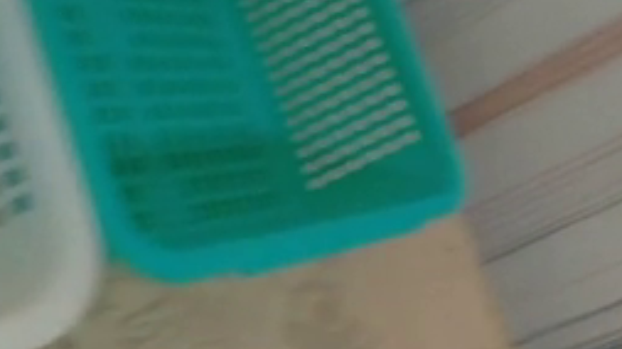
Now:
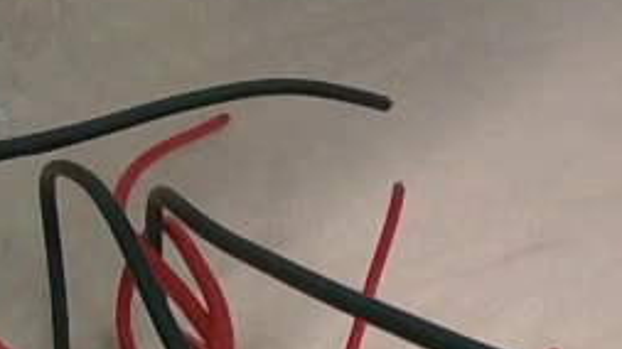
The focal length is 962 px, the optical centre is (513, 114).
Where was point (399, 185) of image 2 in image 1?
out of view
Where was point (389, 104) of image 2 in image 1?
out of view
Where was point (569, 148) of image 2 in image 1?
out of view
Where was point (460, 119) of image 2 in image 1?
out of view
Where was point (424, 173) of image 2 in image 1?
out of view
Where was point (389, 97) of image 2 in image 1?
out of view
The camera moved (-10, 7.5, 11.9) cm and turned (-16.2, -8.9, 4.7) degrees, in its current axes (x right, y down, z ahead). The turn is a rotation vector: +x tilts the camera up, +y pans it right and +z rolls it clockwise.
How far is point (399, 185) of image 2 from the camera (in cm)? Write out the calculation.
In image 1: out of view, so can't triangulate
Depth by eye ~ 29.5 cm
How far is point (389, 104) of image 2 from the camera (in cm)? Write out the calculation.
In image 1: out of view, so can't triangulate
Depth by eye ~ 30.1 cm
